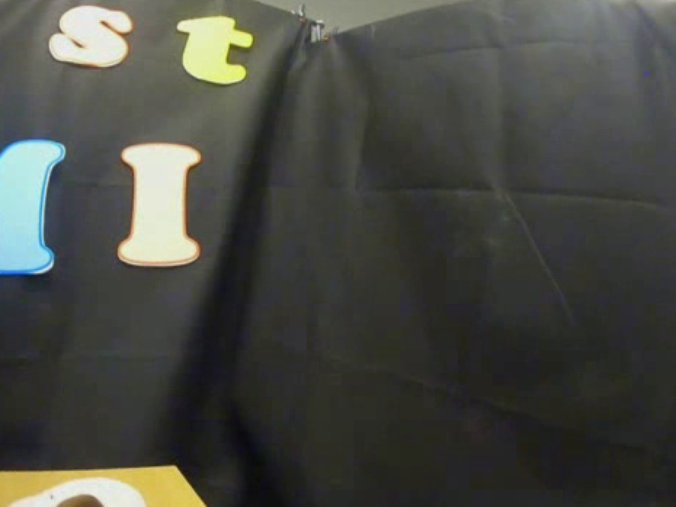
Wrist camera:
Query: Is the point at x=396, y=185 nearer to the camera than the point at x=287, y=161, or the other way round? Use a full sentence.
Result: Of the point at x=287, y=161 and the point at x=396, y=185, nearest the camera position is the point at x=396, y=185.
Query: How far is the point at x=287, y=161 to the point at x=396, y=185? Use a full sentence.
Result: The distance of the point at x=287, y=161 from the point at x=396, y=185 is about 29.1 centimeters.
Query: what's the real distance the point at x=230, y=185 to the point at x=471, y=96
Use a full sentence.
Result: The estimated distance from the point at x=471, y=96 to the point at x=230, y=185 is 56.0 centimeters.
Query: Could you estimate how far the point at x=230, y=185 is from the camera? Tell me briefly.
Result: The depth of the point at x=230, y=185 is 102.2 centimeters.
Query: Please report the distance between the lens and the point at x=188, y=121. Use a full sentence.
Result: The distance between the lens and the point at x=188, y=121 is 99.6 centimeters.
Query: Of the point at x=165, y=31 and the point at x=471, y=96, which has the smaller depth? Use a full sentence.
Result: When the point at x=165, y=31 and the point at x=471, y=96 are compared by distance to the camera, the closer is the point at x=471, y=96.
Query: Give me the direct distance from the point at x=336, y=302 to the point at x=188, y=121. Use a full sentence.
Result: The 3D distance between the point at x=336, y=302 and the point at x=188, y=121 comes to 57.1 centimeters.
